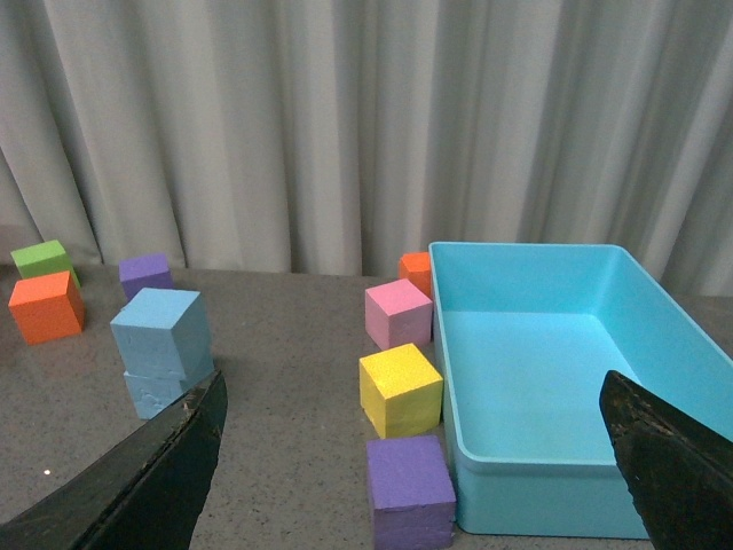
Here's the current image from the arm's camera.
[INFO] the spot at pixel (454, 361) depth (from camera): 53.4 centimeters
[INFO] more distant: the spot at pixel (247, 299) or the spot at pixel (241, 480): the spot at pixel (247, 299)
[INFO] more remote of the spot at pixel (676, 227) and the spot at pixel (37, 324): the spot at pixel (676, 227)
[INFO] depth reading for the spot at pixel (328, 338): 57.8 centimeters
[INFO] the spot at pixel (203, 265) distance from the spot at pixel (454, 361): 44.8 centimeters
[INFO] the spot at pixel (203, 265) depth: 75.2 centimeters
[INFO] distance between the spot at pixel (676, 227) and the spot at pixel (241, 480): 66.4 centimeters
